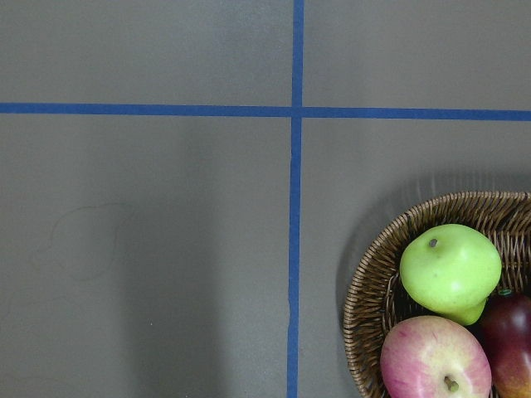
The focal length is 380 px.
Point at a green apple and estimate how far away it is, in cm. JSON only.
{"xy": [450, 265], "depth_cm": 29.8}
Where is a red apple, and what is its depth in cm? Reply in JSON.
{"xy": [432, 358], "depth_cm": 28.7}
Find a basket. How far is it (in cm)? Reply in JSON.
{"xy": [378, 303], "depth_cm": 35.6}
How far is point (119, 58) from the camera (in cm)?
36.4
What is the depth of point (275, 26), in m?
0.37
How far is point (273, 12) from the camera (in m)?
0.37
